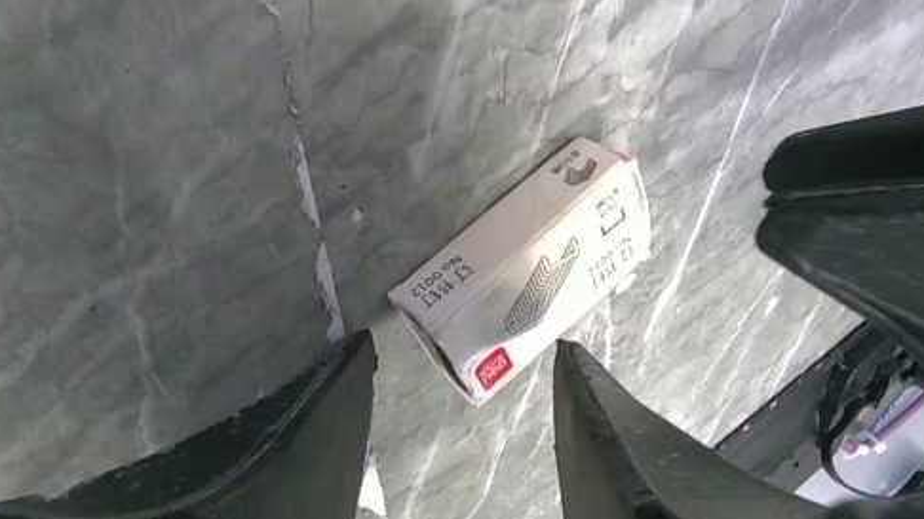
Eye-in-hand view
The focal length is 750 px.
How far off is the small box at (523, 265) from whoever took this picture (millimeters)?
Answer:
151 mm
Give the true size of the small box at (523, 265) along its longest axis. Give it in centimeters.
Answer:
5.8 cm
